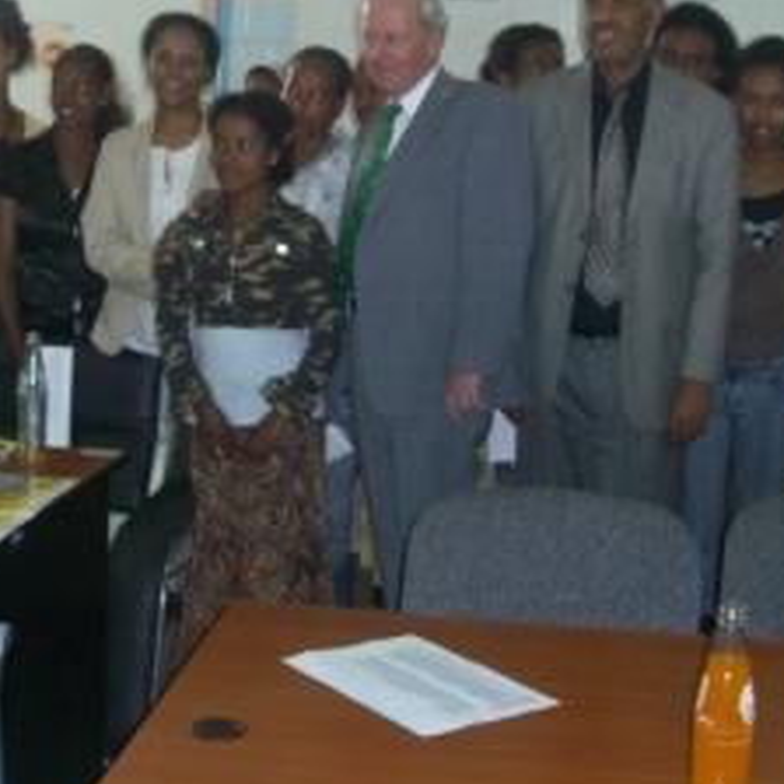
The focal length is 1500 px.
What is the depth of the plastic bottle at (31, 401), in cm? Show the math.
Edges: (33, 335), (28, 467)
True span ≈ 24.4 cm
Span in pixels = √((33 - 28)² + (467 - 335)²) = 132 px
Depth = focal length · true span / span in pixels = 1500 · 24.4 / 132 = 277.3 cm
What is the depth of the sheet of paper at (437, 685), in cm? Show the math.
Edges: (283, 659), (558, 702)
True span ≈ 33.9 cm
Span in pixels = √((558 - 283)² + (702 - 659)²) = 278 px
Depth = focal length · true span / span in pixels = 1500 · 33.9 / 278 = 182.9 cm
